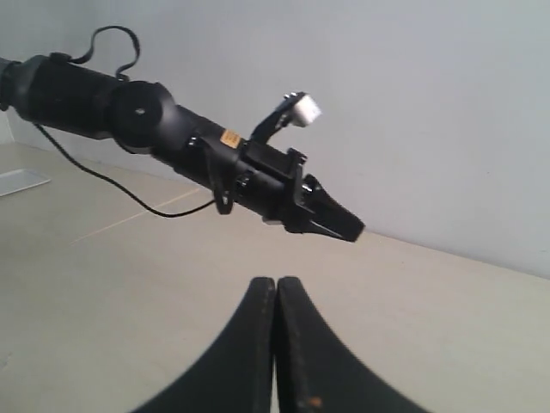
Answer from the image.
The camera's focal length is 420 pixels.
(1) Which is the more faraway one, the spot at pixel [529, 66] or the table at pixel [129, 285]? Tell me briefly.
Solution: the table at pixel [129, 285]
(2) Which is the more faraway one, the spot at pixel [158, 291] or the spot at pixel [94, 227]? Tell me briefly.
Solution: the spot at pixel [94, 227]
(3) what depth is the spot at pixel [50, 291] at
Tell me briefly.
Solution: The spot at pixel [50, 291] sits about 78.1 centimeters away.
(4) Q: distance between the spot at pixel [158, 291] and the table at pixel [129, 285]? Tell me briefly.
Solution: ~6.5 centimeters
